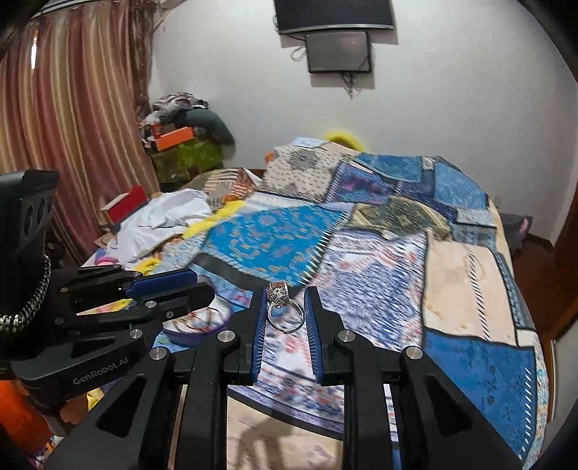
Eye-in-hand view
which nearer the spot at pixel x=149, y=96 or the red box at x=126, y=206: red box at x=126, y=206
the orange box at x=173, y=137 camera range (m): 1.34
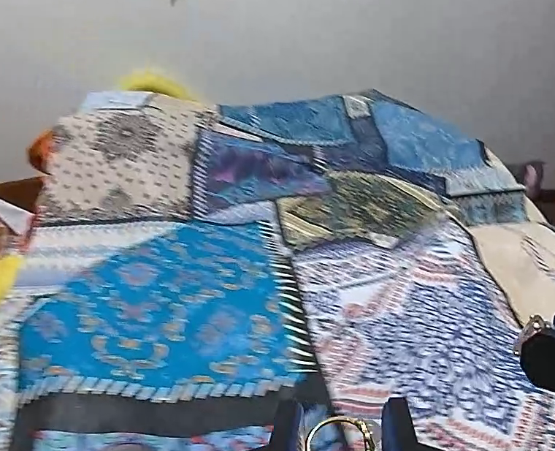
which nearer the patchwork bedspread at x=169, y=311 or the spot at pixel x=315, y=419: spot at pixel x=315, y=419
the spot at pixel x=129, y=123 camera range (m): 0.65
